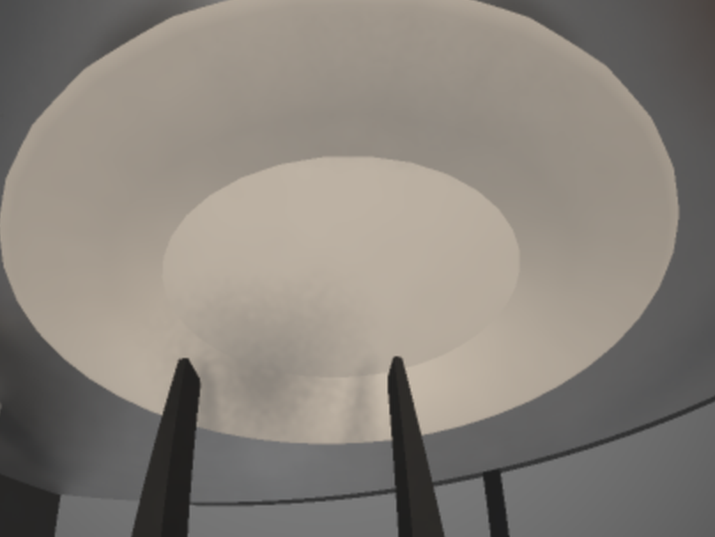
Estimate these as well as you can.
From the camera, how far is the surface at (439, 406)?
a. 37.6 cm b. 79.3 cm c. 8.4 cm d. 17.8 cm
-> d
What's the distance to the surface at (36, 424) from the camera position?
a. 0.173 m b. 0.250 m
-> b
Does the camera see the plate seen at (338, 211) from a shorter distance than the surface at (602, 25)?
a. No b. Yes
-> a
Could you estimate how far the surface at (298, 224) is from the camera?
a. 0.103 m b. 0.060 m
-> a
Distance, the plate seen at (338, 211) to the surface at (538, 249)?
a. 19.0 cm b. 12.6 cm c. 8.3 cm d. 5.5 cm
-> d
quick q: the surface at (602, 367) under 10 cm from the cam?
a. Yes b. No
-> b
